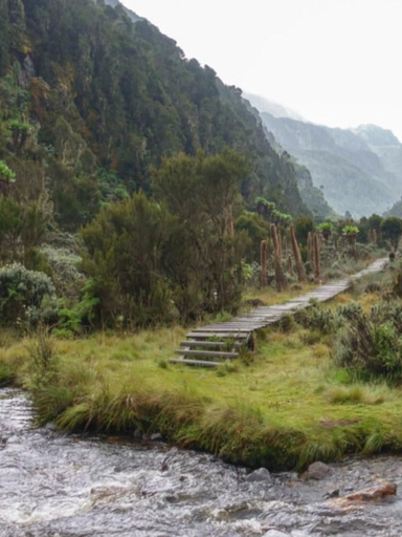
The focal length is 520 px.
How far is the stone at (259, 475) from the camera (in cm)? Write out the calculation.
Edge pixels: (245, 477), (271, 475)
Actual span ≈ 26.3 cm
Span in pixels = sqrt((271 - 245)^2 + (477 - 475)^2) = 26 px
Depth = focal length * actual span / span in pixels = 520 * 26.3 / 26 = 526.0 cm
